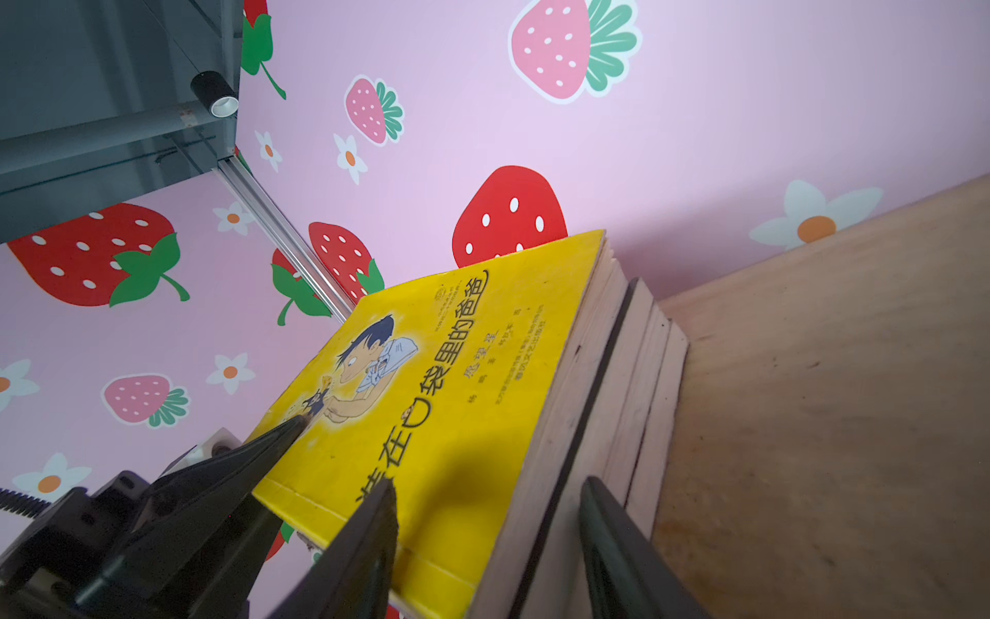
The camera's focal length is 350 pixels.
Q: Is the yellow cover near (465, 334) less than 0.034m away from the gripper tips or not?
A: no
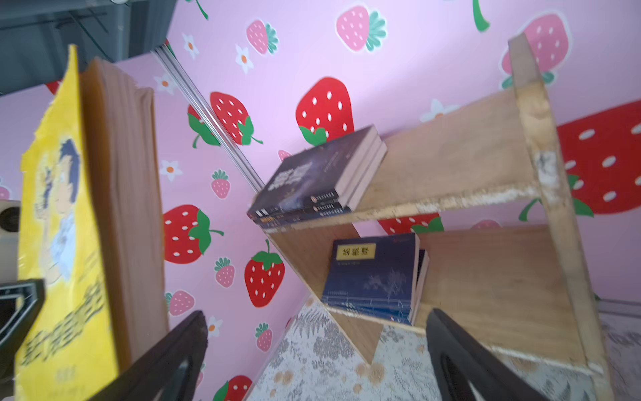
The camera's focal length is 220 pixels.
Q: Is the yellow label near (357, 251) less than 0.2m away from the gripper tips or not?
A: no
